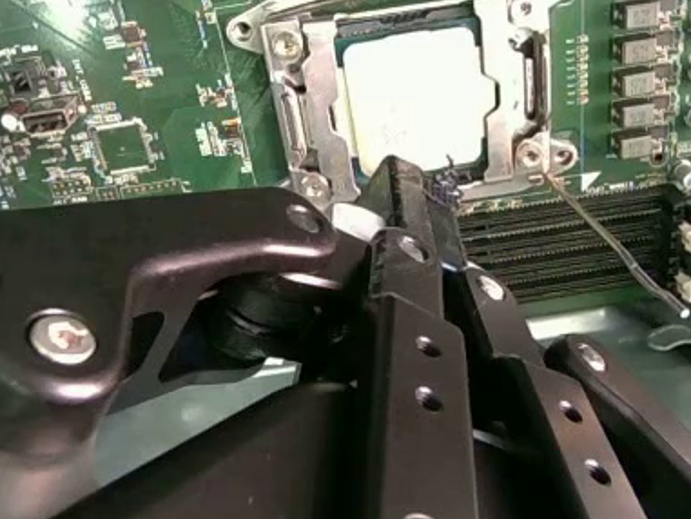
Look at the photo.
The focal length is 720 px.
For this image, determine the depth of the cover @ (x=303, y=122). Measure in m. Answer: 0.218
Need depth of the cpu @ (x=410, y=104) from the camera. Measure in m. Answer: 0.214
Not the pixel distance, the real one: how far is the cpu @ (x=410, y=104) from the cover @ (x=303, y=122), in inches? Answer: 1.3
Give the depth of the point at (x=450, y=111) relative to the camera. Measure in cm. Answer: 21.6
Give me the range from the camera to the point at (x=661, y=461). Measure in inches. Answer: 4.0
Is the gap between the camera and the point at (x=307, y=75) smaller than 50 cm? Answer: yes
